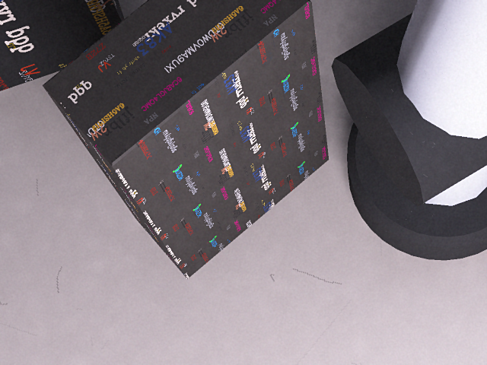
Question: In terms of distance to the camera, which is greater: the box at (200, 115) or the spot at (28, 11)?
Answer: It would be the spot at (28, 11).

Question: whether the spot at (325, 100) is farther from the viewer than the spot at (417, 65)
Write 1 for yes and 0 for no.
Answer: 1

Question: Between the spot at (202, 314) and the spot at (140, 20), which is further from where the shot was taken?
Answer: The spot at (202, 314) is the farther one.

